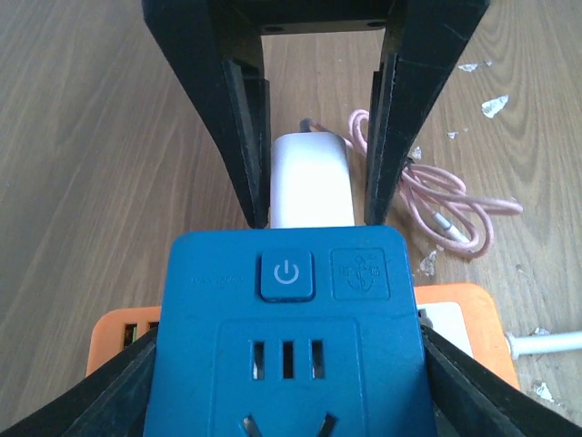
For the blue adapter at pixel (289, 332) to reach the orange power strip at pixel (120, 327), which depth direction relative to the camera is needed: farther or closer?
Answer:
farther
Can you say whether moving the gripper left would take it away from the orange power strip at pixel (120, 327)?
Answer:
No
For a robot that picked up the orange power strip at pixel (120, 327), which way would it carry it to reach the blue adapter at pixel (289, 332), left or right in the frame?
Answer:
right
